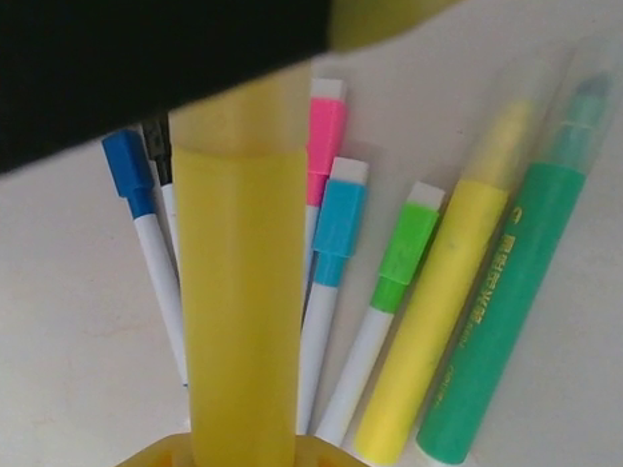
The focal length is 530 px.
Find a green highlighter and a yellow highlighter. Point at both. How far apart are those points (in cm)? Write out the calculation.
Green highlighter: pixel (598, 75), depth ≈ 14.8 cm
Yellow highlighter: pixel (488, 180), depth ≈ 15.6 cm
Gap across the image ≈ 4.0 cm
Depth gap = 15.6 - 14.8 = 0.8 cm
Distance = √(gap across the image² + depth gap²) = √(4.0² + 0.8²) = 4.1 cm
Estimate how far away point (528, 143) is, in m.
0.15
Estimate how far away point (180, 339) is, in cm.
20.1
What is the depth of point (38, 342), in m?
0.24
